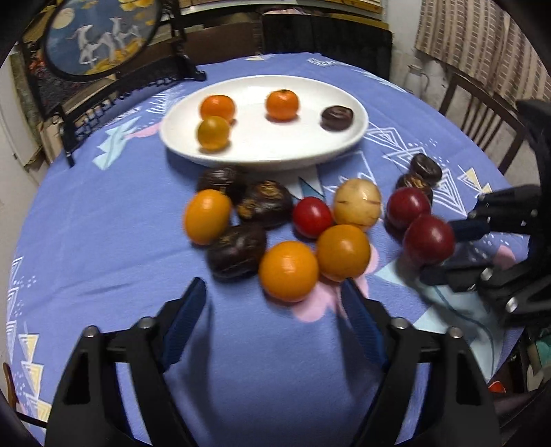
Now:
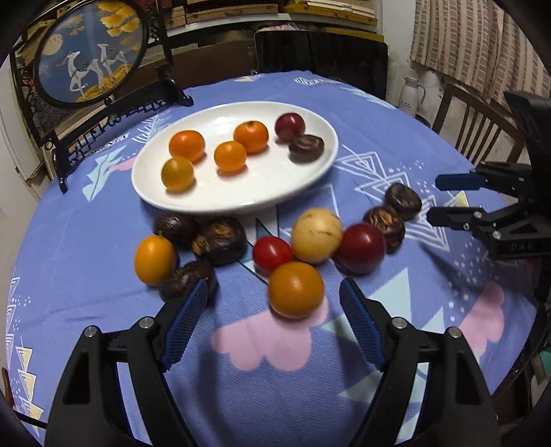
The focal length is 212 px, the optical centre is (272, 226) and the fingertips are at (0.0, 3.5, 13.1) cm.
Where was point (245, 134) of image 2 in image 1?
[278, 101]
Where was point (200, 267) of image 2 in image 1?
[252, 229]
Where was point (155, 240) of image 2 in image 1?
[213, 194]
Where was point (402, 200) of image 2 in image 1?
[427, 167]
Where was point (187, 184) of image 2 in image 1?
[223, 144]
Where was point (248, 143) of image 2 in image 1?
[280, 110]
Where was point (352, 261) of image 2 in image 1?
[400, 220]
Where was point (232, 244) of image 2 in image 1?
[284, 205]
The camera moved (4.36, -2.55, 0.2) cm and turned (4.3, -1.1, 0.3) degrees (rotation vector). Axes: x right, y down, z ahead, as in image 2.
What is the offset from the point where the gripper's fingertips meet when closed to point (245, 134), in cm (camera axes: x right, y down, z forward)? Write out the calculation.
In image 1: (278, 101)
Lens distortion: too large to triangulate
Estimated depth: about 22.9 cm
Right of the camera: about -3.2 cm
Down from the camera: about -10.7 cm
Offset = (right, down, depth) - fingertips = (-3.2, -10.7, 22.9) - (0.0, 3.5, 13.1) = (-3.2, -14.2, 9.8) cm
Between the fingers? no
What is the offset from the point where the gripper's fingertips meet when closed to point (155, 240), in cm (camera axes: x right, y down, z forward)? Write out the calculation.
In image 1: (213, 194)
Lens distortion: too large to triangulate
Estimated depth: about 14.4 cm
Right of the camera: about -9.0 cm
Down from the camera: about 1.1 cm
Offset = (right, down, depth) - fingertips = (-9.0, 1.1, 14.4) - (0.0, 3.5, 13.1) = (-9.0, -2.4, 1.3) cm
Between the fingers? no
